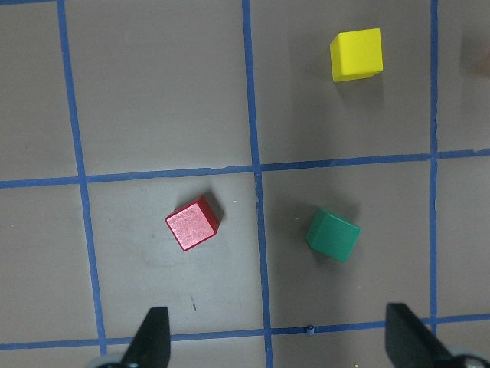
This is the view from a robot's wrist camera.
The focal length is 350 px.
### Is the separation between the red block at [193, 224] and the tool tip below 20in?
yes

